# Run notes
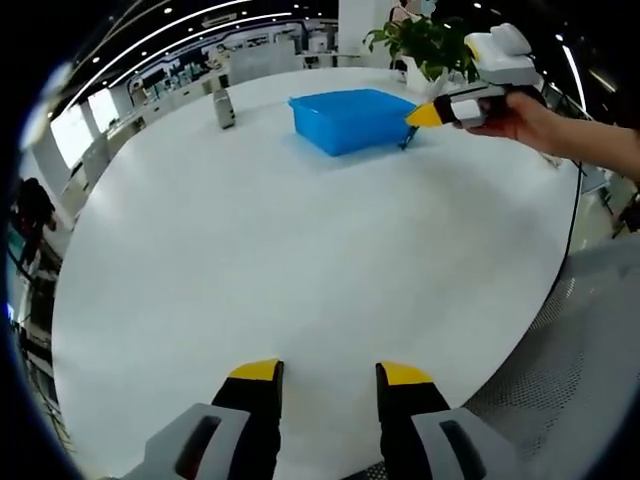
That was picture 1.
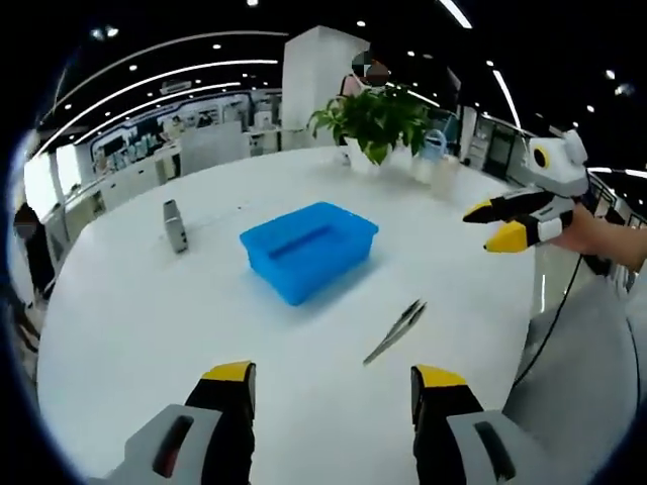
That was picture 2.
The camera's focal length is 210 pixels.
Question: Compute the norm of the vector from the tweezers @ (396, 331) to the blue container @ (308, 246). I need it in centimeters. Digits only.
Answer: 19.5

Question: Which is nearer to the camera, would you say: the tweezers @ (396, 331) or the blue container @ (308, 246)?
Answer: tweezers

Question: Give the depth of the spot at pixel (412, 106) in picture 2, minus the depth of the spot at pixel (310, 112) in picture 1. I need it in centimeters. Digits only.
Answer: 29.6

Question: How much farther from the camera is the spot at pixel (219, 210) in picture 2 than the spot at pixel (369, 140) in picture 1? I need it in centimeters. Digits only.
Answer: 20.0

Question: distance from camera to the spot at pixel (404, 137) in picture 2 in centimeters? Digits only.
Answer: 54.6

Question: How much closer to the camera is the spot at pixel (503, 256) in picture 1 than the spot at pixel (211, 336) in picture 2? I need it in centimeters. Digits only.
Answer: 4.0

